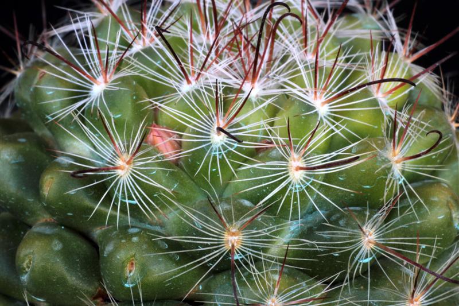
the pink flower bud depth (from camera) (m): 0.080
